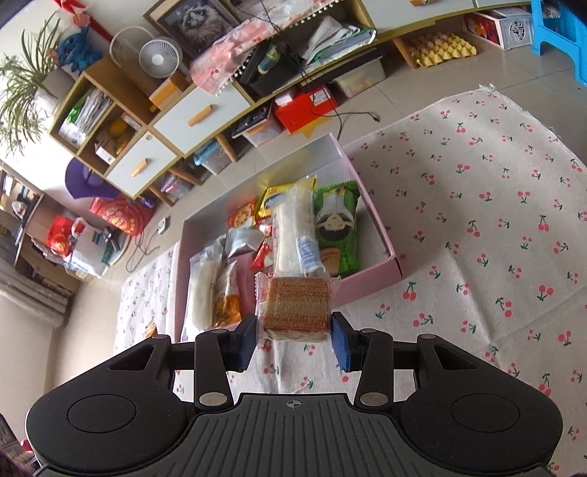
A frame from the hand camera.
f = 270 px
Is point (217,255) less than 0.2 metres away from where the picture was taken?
No
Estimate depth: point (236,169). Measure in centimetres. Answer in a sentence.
The camera sees point (236,169) at a depth of 113.6 centimetres.
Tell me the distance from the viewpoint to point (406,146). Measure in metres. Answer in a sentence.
Point (406,146) has a depth from the camera of 0.298 metres.
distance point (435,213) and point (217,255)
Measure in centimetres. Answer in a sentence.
Point (217,255) lies at a distance from point (435,213) of about 24.5 centimetres.
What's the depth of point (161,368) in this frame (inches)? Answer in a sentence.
Seen from the camera, point (161,368) lies at a depth of 2.7 inches.
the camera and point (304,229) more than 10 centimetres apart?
Yes
